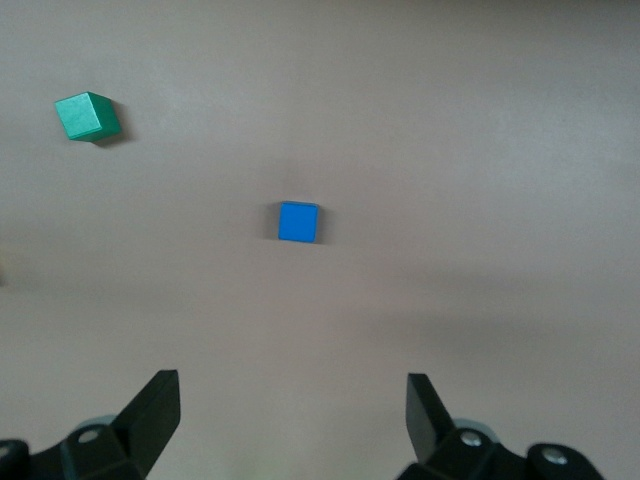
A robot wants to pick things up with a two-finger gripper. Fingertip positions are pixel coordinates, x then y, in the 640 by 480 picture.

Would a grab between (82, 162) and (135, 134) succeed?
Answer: No

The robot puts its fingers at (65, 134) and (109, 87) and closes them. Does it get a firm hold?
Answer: Yes

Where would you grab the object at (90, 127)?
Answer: [[79, 88], [102, 149]]

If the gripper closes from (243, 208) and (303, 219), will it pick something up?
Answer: No

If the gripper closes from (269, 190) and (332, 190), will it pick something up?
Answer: No

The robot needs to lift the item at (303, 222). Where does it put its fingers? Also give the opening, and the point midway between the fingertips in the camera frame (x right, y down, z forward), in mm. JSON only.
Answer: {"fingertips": [[274, 218], [324, 222]], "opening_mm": 70, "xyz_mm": [-33, -30, 546]}

